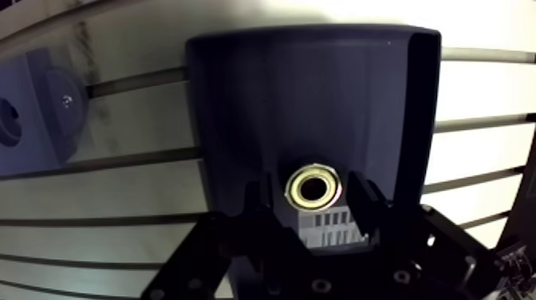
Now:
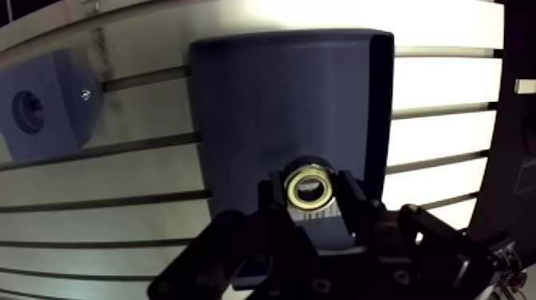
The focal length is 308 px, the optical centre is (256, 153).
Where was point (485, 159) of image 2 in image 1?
[520, 176]
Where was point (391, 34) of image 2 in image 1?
[437, 33]
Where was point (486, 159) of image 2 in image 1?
[521, 176]
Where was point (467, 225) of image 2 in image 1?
[496, 241]
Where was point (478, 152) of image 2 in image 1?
[513, 168]
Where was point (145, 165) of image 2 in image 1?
[139, 183]
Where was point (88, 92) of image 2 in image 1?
[69, 99]
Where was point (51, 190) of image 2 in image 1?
[38, 205]
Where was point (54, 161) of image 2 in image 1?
[40, 174]
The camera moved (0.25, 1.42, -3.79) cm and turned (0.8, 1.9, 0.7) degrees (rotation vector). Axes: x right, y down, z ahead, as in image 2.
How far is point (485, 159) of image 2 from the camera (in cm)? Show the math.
In image 1: (520, 176)
Lens distortion: too large to triangulate
Depth ≈ 24.5 cm
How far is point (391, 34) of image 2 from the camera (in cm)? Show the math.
In image 1: (437, 33)
Lens distortion: too large to triangulate
Depth ≈ 16.6 cm
